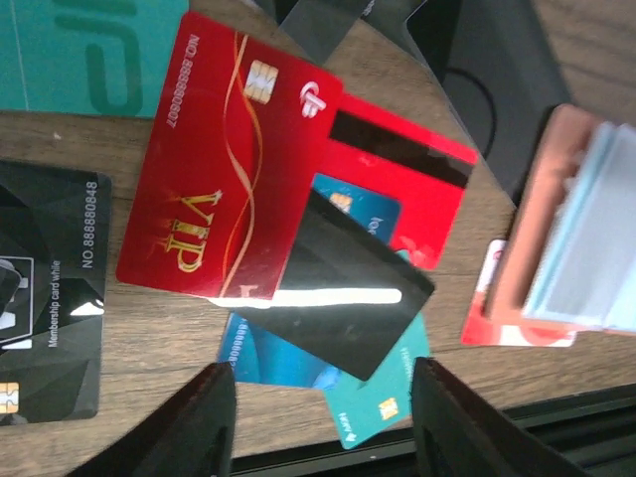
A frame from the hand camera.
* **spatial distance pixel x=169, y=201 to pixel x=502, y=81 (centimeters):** 13.9
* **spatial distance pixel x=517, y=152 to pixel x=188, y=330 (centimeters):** 15.6
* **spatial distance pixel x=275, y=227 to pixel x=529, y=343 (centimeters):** 15.9
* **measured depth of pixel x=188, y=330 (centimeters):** 13.9
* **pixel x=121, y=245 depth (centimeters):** 12.4
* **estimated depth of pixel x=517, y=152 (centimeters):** 17.2
